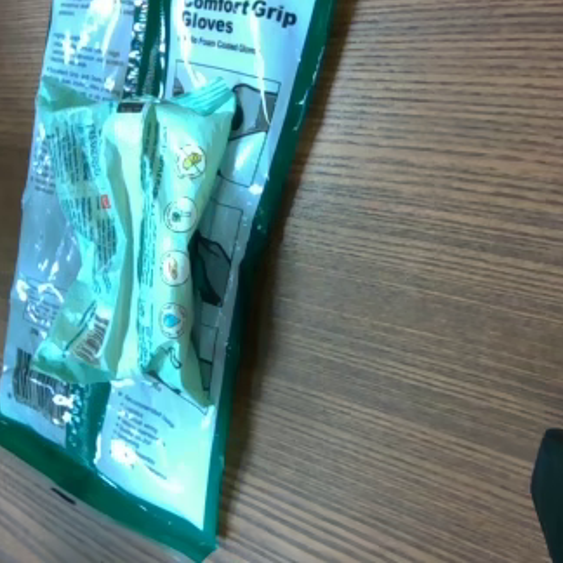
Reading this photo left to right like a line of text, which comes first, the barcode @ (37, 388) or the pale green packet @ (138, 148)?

the barcode

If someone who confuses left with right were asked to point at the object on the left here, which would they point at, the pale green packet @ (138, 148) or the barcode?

the pale green packet

